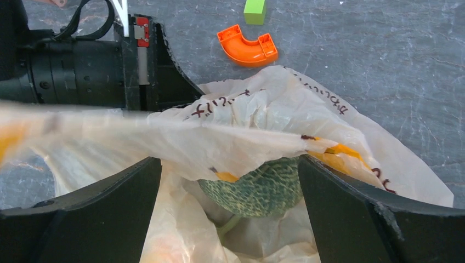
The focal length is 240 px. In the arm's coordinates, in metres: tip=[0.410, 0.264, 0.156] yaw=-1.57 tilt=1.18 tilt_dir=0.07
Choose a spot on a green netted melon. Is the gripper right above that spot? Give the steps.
Green netted melon: at (265, 193)
Going straight down, the gripper lands at: (229, 159)
Error right in the picture ≈ 0.020 m
Error up in the picture ≈ -0.020 m
Picture right, in the arm's axes = (cos(yaw), sin(yaw)) = (cos(-1.57), sin(-1.57)) = (0.001, -1.000)
Picture up, in the arm's axes = (-sin(yaw), cos(yaw)) = (1.000, 0.001)
Move = error right · picture right + error up · picture up = 0.020 · (0.001, -1.000) + (-0.020) · (1.000, 0.001) = (-0.020, -0.020) m
New position = tip + move = (0.410, 0.264) + (-0.020, -0.020) = (0.390, 0.244) m
Distance to move = √((-0.020)² + (-0.020)²) = 0.028 m
Lined up (within 0.02 m)? 0.028 ≥ 0.02, so no
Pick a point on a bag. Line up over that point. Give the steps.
Bag: at (267, 117)
Going straight down, the gripper lands at: (229, 159)
Error right in the picture ≈ 0.025 m
Error up in the picture ≈ 0.022 m
Picture right, in the arm's axes = (cos(yaw), sin(yaw)) = (cos(-1.57), sin(-1.57)) = (0.001, -1.000)
Picture up, in the arm's axes = (-sin(yaw), cos(yaw)) = (1.000, 0.001)
Move = error right · picture right + error up · picture up = 0.025 · (0.001, -1.000) + 0.022 · (1.000, 0.001) = (0.022, -0.025) m
New position = tip + move = (0.410, 0.264) + (0.022, -0.025) = (0.432, 0.239) m
Distance to move = √(0.022² + (-0.025)²) = 0.033 m
Lined up to begin with (within 0.02 m)? 0.033 ≥ 0.02, so no
